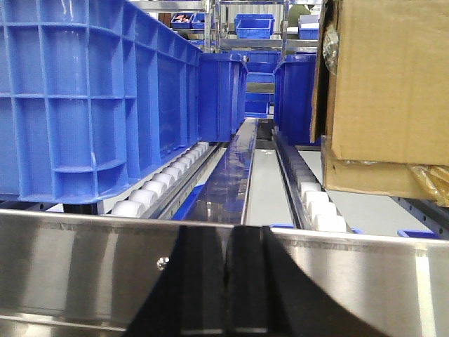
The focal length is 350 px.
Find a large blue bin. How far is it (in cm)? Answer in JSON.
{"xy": [295, 74], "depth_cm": 66.3}
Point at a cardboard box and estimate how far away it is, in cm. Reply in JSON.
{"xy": [381, 108], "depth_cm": 31.4}
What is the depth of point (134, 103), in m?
0.317
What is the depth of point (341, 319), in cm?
6.8
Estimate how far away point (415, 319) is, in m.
0.201
